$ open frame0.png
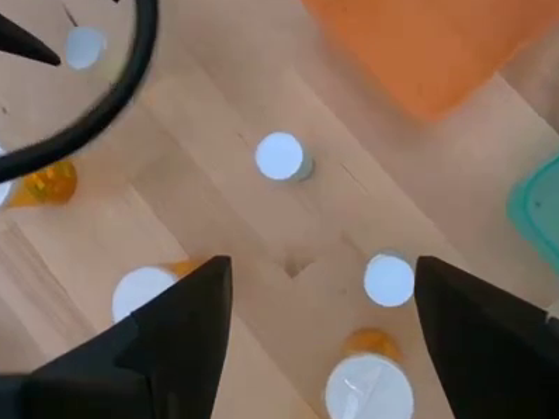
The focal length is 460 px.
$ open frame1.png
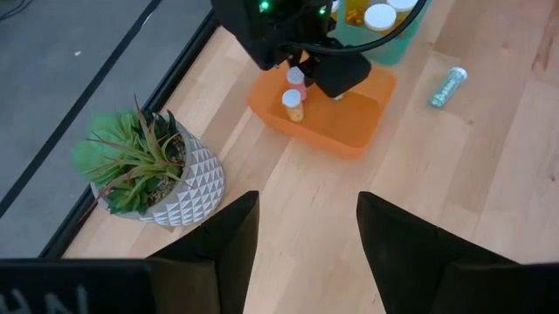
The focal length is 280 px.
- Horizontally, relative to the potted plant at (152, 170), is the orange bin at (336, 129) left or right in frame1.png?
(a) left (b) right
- (b)
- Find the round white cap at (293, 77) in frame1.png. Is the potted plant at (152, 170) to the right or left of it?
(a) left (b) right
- (a)
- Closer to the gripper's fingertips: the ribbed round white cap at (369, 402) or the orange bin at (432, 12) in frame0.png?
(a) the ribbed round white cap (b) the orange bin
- (a)
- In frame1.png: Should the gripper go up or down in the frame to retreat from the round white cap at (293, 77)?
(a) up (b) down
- (b)
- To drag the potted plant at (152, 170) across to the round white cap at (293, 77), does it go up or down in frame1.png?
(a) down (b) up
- (b)
